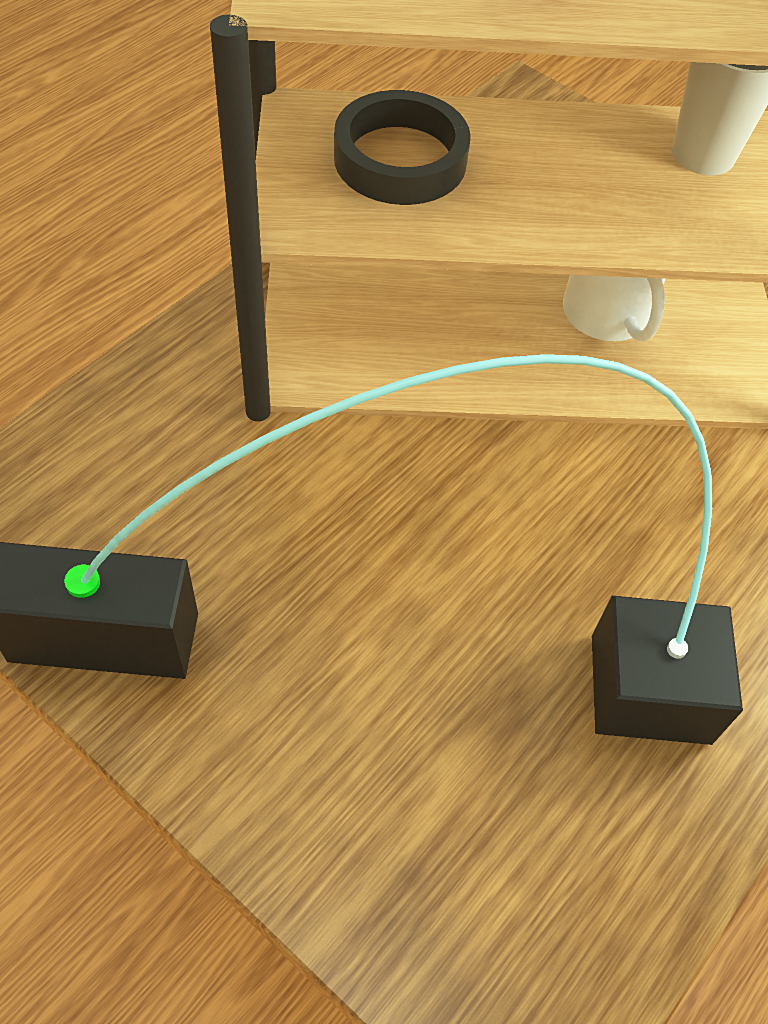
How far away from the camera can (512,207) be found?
2.422 feet

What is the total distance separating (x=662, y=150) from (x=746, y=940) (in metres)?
0.976

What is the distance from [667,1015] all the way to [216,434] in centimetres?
51.8

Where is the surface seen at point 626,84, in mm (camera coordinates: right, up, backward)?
(522, 921, -2225)

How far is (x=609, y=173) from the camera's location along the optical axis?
76.4 centimetres

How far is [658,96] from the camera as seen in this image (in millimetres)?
2208

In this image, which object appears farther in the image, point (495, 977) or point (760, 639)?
point (760, 639)

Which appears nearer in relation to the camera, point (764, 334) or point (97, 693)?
point (97, 693)

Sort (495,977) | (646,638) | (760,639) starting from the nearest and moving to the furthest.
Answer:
(495,977) < (646,638) < (760,639)

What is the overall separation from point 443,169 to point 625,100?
1.673 m

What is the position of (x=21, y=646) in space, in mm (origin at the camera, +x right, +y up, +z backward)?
(-241, -89, -686)

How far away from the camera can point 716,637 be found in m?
0.679

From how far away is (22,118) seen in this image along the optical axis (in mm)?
2056

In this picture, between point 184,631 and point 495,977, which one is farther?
point 184,631

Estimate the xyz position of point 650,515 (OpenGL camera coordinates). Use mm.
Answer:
(209, -3, -808)

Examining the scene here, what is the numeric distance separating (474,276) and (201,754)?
49.0 cm

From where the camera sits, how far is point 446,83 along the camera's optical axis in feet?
7.195

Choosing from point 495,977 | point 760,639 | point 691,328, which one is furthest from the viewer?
point 691,328

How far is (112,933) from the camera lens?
124.5 cm

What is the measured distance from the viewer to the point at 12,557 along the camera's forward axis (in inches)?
26.20

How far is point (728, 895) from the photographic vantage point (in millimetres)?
653

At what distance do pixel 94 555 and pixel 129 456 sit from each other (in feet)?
0.525

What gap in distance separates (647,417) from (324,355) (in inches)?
10.76
